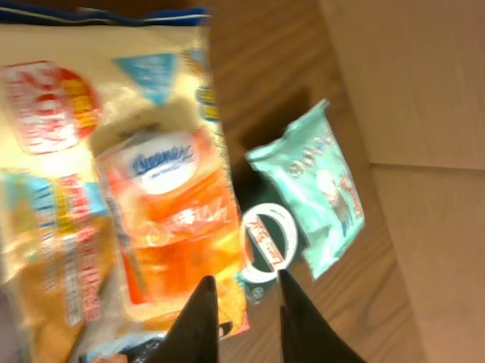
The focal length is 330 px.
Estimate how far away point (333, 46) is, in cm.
28.9
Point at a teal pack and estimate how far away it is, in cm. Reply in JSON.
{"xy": [299, 161], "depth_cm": 23.8}
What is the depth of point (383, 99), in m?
0.280
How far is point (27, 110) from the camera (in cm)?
13.8
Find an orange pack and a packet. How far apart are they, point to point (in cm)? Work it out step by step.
Orange pack: pixel (181, 235), depth ≈ 14.7 cm
Packet: pixel (57, 89), depth ≈ 14.0 cm
Offset across the image ≈ 8.3 cm
Depth offset = 14.7 − 14.0 = 0.7 cm
Distance = √(offset across the image² + depth offset²) = √(8.3² + 0.7²) = 8.3 cm
